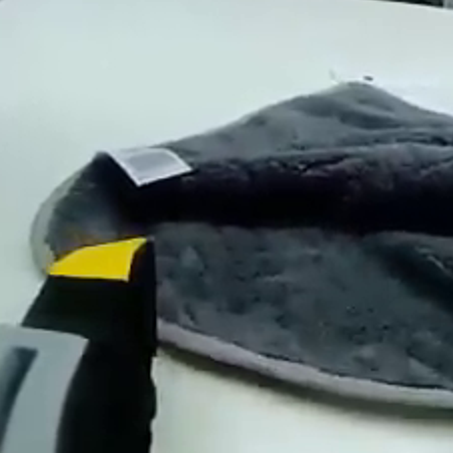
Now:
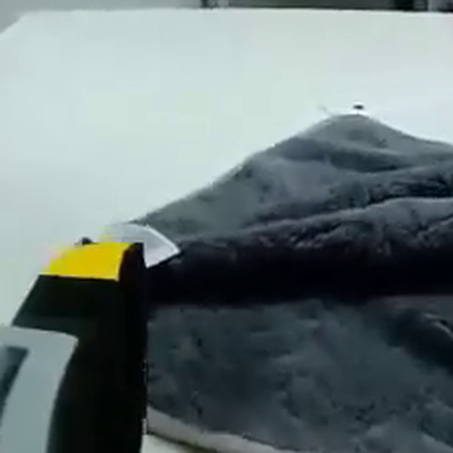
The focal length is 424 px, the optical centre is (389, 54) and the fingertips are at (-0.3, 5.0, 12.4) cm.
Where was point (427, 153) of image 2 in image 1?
[432, 120]
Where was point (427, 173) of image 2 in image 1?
[431, 133]
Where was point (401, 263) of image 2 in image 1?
[402, 199]
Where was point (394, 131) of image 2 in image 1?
[401, 101]
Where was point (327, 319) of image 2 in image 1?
[326, 249]
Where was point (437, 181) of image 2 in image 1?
[440, 140]
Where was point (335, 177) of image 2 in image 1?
[343, 130]
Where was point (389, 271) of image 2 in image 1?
[390, 207]
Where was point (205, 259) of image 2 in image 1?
[216, 178]
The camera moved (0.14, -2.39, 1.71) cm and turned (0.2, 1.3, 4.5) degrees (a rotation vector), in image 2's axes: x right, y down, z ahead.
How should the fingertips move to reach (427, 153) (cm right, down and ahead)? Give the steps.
Match in image 1: (432, 120)
Lens distortion: small
Without the rotation = (432, 120) rotated by (-0.2, -1.3, -4.5) degrees = (427, 118)
Parallax in y = 118 - 153 = -35 px
Pixels from centre = 118 - 54 = 64 px
Depth = (focal length * move down - pixels from centre * move ahead) / parallax = (424 * (-2.39) - 64 * 1.71) / (-35) = (-1013.36 - 109.44) / (-35) = -1122.8 / (-35) = 32.1 cm
Right of the camera ~ 3.0 cm
Down from the camera ~ 7.6 cm
Offset = (right, down, depth) - fingertips = (3.0, 7.6, 32.1) - (-0.3, 5.0, 12.4) = (3.3, 2.6, 19.7) cm
Between the fingers? no
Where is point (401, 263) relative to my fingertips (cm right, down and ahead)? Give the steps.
Match in image 1: (402, 199)
Lens distortion: too large to triangulate
Depth ~ 16.3 cm
Right of the camera ~ 0.5 cm
Down from the camera ~ 8.8 cm
Offset = (right, down, depth) - fingertips = (0.5, 8.8, 16.3) - (-0.3, 5.0, 12.4) = (0.8, 3.8, 3.9) cm
Between the fingers? no
